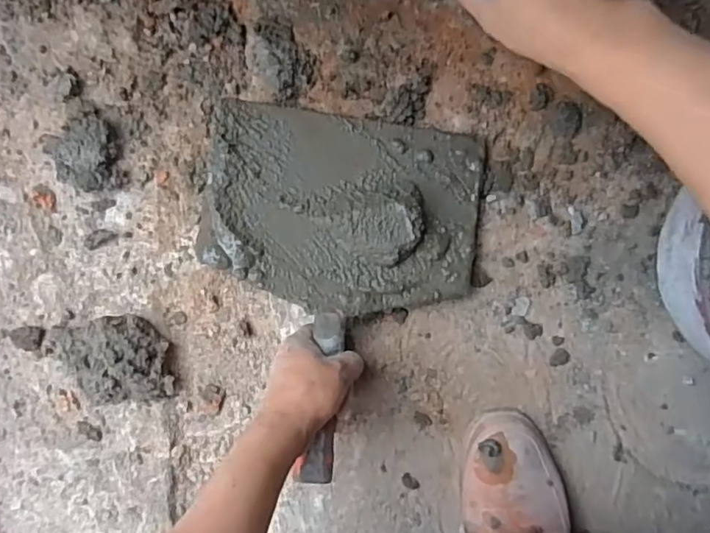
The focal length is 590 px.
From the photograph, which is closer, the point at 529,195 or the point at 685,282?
the point at 685,282

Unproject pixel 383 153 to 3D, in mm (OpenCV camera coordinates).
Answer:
(26, -104, 539)

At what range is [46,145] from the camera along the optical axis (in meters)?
0.554

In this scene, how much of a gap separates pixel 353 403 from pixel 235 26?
1.228 ft

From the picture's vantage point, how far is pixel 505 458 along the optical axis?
531 mm

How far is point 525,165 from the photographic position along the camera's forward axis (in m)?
0.559

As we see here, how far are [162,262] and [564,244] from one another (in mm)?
391

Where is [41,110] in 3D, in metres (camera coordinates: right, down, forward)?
(-0.299, -0.149, 0.552)

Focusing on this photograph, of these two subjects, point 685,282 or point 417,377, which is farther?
point 417,377

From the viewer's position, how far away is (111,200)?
562mm

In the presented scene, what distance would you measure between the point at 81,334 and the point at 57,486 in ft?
0.530

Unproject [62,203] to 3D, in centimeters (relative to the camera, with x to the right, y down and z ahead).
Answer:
(-28.4, -6.1, 56.0)

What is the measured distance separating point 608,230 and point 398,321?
21.9cm

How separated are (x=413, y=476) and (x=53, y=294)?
1.289 ft

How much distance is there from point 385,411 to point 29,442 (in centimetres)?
35.3

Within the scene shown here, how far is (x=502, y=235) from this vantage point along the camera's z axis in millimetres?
565

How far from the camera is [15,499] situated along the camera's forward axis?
22.39 inches

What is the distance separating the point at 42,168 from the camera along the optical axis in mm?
556

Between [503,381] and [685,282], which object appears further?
[503,381]

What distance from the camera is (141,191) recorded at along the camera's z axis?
565 millimetres

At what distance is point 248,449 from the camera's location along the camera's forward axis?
411mm
